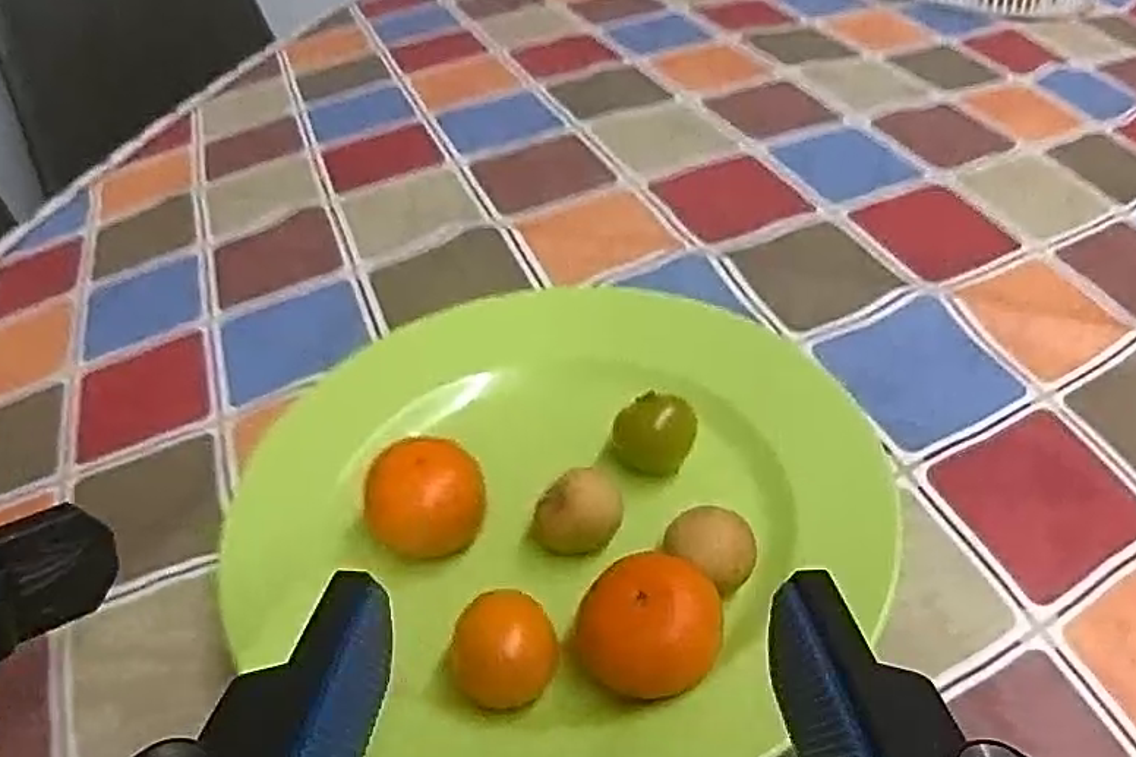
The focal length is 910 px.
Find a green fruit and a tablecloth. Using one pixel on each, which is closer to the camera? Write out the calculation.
Green fruit: pixel (656, 434), depth ≈ 29.5 cm
Tablecloth: pixel (1081, 277), depth ≈ 37.9 cm
Compare the depths: 29.5 < 37.9
Closer: green fruit
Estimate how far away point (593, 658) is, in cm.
23.5
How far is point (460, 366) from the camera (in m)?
0.35
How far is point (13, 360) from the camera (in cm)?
40.5
